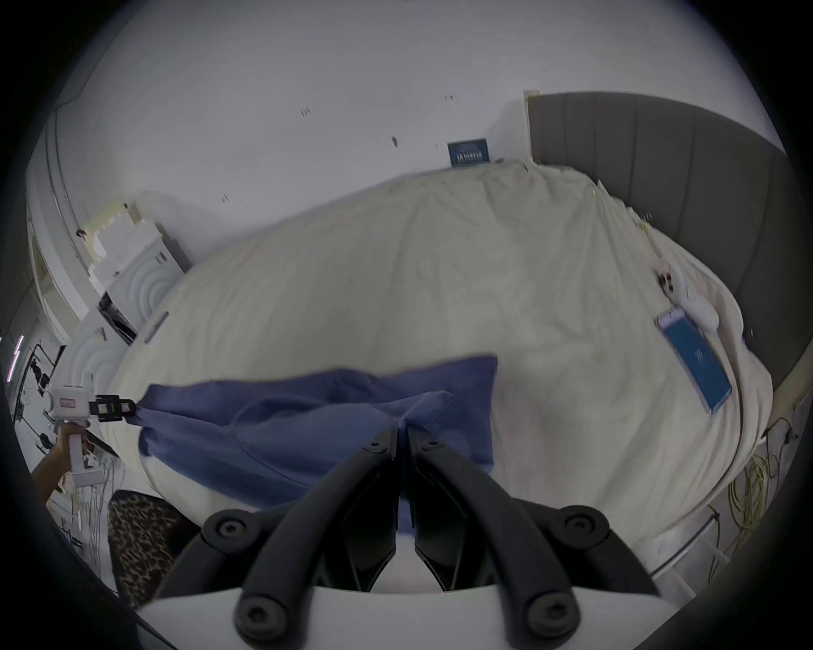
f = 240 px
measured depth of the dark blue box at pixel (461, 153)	0.88 m.
